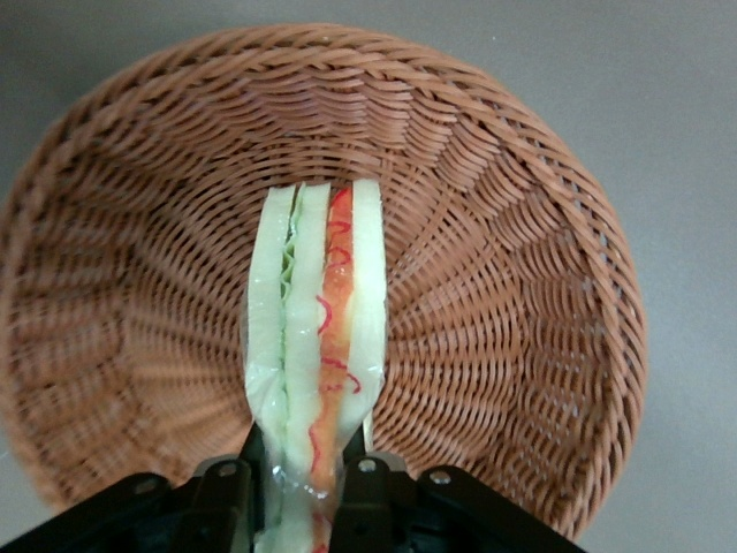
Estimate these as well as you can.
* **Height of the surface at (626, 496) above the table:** 0.000 metres
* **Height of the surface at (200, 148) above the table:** 0.022 metres
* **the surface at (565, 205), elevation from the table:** 0.057 metres
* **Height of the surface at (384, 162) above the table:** 0.016 metres
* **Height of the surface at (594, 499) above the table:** 0.059 metres
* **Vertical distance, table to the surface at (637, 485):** 0.000 metres
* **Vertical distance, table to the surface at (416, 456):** 0.015 metres
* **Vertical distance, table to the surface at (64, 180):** 0.049 metres
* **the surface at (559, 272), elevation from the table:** 0.039 metres
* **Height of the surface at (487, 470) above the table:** 0.022 metres
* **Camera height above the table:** 0.234 metres
